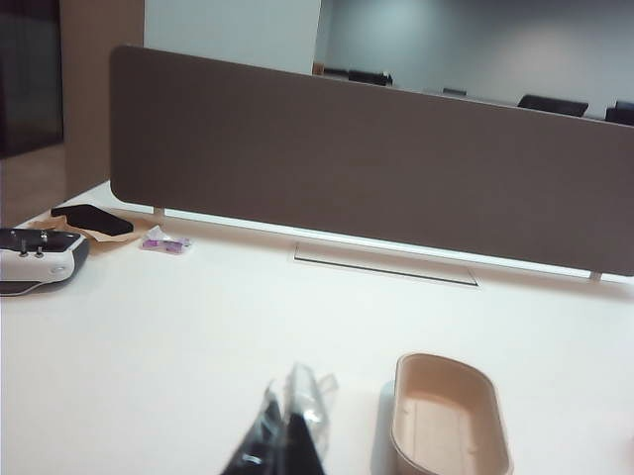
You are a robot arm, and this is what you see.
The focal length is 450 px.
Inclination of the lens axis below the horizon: 20°
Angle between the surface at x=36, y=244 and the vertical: 84°
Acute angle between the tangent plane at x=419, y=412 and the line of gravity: 87°
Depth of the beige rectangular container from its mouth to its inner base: 48mm
